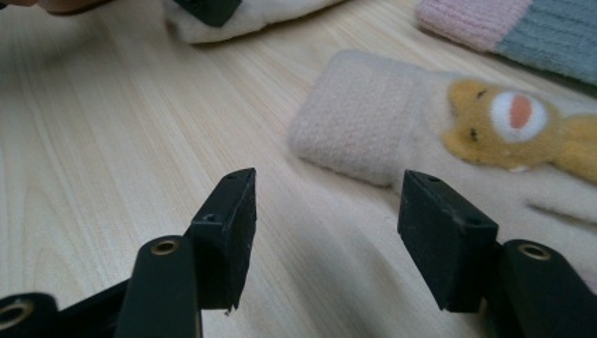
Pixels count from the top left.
[request] Checking: how far is the pink-and-grey sock seen at (520, 27) from my camera right now in centimeters?
[reply] 17.0
[request] Report the depth value at the spot at (521, 218). Give it in centimeters.
[reply] 12.0
[request] Measure how far the spot at (521, 218) and the pink-and-grey sock seen at (520, 27) are from each other. Give it in centimeters.
[reply] 11.6
[request] does the spot at (95, 96) sit further than 40 cm away from the lens
True or false?
[reply] False
[request] Please compare the spot at (365, 23) and the spot at (109, 234) and say which is nearer to the camera.
[reply] spot at (109, 234)
